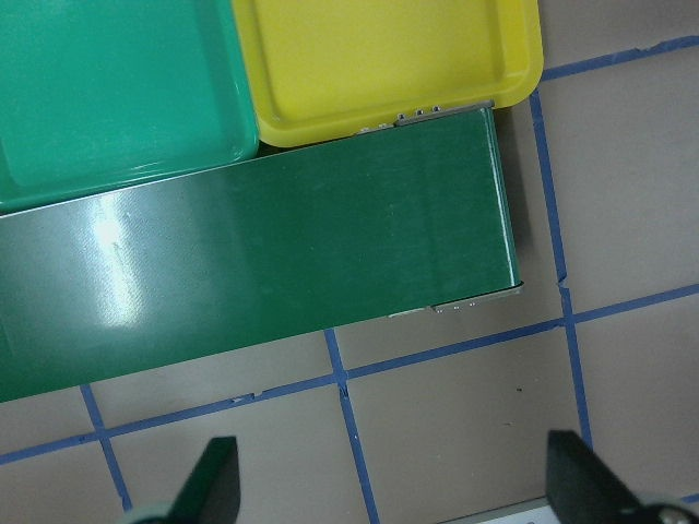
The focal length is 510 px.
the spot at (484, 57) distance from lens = 0.460 metres
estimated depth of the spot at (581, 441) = 0.136 metres
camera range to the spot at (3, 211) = 0.443 metres
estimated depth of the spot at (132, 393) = 0.502 metres
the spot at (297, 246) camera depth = 0.415 metres
